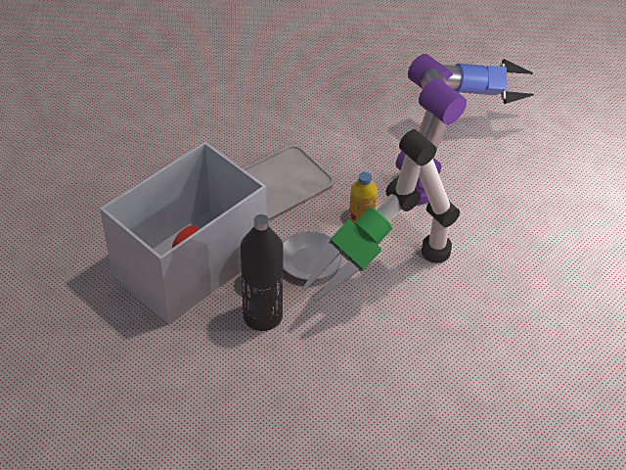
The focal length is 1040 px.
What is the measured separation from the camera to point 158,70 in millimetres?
2869

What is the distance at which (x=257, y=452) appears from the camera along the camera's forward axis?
6.810ft

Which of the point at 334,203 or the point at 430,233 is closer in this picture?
the point at 430,233

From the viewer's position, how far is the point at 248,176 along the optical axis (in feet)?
7.51

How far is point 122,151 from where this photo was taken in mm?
2650

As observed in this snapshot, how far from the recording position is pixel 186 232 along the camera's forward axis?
2357 mm

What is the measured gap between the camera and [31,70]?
9.376 feet

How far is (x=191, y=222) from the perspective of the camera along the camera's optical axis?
8.156 feet

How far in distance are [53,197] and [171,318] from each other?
0.50 m

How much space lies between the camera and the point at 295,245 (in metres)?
2.44

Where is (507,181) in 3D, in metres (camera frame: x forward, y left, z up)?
(2.611, -0.488, 0.134)

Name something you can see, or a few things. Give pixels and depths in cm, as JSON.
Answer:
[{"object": "tray", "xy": [290, 178], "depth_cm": 259.4}, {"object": "bottle", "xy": [261, 276], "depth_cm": 214.1}]

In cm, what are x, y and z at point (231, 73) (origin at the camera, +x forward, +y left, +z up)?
(286.8, 22.6, 44.4)

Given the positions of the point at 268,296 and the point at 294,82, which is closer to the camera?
the point at 268,296

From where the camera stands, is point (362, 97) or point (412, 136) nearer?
point (412, 136)

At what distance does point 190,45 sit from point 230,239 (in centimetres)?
88.0

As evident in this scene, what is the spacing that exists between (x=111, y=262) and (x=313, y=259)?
462mm

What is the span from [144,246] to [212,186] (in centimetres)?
34.2
